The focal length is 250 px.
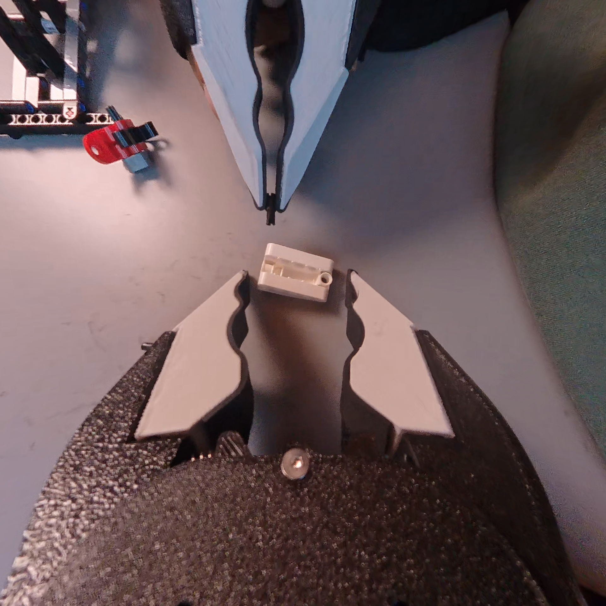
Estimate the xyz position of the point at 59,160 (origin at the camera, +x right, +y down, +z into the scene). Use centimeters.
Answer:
(-15.8, -9.3, 16.5)

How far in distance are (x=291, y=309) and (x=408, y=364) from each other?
0.082 metres

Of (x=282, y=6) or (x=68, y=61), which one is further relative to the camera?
(x=68, y=61)

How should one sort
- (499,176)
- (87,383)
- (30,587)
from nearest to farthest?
(30,587) < (87,383) < (499,176)

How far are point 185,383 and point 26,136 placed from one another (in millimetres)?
221

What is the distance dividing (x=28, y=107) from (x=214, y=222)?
13.3cm

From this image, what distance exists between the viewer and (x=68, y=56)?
16.4cm

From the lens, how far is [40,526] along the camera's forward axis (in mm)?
46

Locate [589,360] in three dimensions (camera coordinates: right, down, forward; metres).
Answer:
(0.141, 0.028, 0.125)

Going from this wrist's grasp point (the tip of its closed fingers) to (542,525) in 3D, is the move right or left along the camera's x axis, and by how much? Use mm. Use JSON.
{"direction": "right", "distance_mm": 44}

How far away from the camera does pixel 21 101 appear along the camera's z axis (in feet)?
0.506

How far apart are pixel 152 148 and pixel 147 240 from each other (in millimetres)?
65

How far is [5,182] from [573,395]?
35.5cm

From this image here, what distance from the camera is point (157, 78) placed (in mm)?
179

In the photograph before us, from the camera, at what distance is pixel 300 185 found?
0.165 meters

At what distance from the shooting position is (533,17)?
6.85 inches

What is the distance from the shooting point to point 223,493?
48mm

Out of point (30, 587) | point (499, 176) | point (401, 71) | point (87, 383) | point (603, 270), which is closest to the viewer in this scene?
point (30, 587)

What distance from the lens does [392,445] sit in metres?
0.065

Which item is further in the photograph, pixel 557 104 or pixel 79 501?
pixel 557 104

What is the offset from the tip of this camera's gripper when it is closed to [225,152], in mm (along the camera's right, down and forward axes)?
(-52, -85, 16)

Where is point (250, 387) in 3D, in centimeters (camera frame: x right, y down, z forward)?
(-1.7, 2.8, 8.3)

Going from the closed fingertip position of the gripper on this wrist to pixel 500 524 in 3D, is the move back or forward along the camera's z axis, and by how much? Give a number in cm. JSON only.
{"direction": "back", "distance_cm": 10.5}

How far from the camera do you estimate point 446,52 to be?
0.614 feet

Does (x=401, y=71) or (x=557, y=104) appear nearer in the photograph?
(x=557, y=104)

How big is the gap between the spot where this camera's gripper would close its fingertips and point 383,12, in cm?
19.1
